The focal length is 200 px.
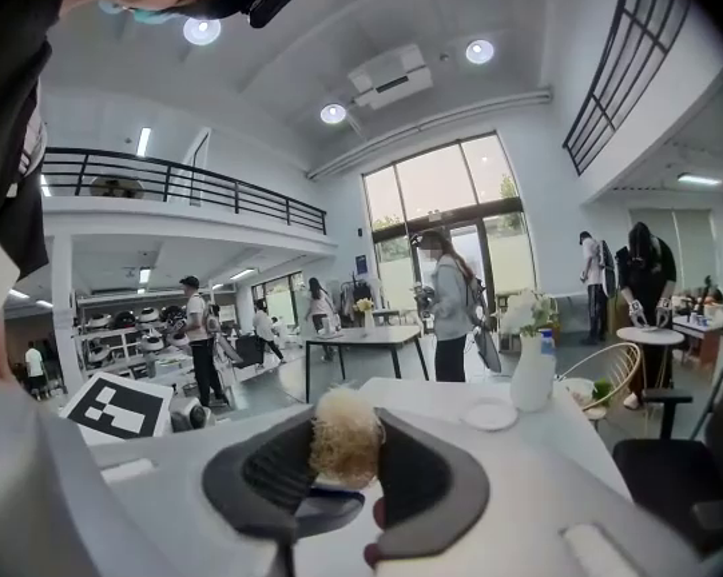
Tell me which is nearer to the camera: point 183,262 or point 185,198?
point 185,198

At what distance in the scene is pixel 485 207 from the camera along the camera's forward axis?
380.6cm

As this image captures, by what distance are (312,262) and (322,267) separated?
0.43 m

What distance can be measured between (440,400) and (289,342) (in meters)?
6.11

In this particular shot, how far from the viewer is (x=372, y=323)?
191.6cm

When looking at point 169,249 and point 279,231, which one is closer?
point 169,249

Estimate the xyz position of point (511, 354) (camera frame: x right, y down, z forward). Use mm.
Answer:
(2191, 912, 2476)

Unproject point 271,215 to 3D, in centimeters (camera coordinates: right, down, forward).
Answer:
(-189.3, -159.2, 401.3)

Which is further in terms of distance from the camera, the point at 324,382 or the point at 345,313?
the point at 345,313

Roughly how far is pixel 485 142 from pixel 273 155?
4948 millimetres

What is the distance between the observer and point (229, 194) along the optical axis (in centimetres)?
329.8

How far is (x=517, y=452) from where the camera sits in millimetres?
271

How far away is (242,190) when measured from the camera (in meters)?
3.53

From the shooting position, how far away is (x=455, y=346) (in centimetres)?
146.6

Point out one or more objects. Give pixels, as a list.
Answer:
- brush (346, 438)

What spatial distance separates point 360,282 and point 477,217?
117.19 inches

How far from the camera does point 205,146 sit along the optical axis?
287.9 centimetres

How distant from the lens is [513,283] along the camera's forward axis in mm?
3596
